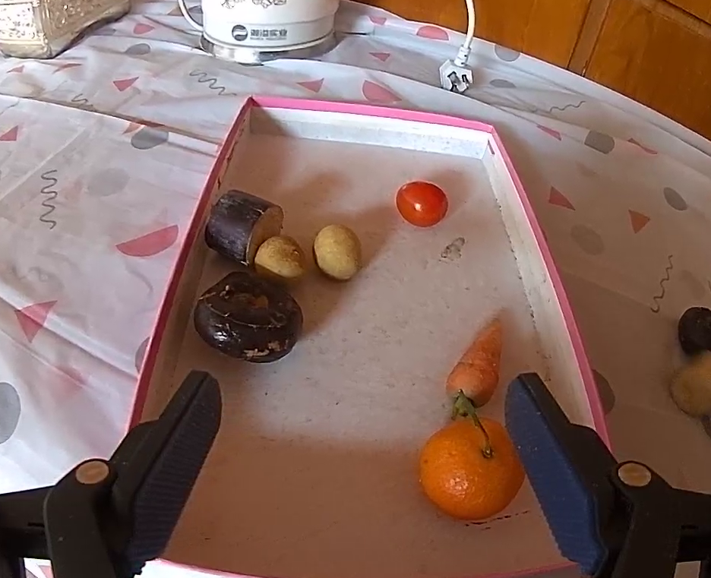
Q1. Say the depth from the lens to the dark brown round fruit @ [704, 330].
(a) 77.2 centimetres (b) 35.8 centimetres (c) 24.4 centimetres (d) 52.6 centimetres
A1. (c) 24.4 centimetres

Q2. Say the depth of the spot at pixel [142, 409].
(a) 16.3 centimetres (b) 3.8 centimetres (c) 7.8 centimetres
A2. (a) 16.3 centimetres

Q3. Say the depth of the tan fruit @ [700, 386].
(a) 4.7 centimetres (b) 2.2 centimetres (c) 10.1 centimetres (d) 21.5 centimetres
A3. (d) 21.5 centimetres

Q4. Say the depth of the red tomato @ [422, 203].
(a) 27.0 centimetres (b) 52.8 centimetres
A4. (a) 27.0 centimetres

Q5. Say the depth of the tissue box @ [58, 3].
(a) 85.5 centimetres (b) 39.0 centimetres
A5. (b) 39.0 centimetres

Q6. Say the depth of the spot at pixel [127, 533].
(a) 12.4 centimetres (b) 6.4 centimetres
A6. (b) 6.4 centimetres

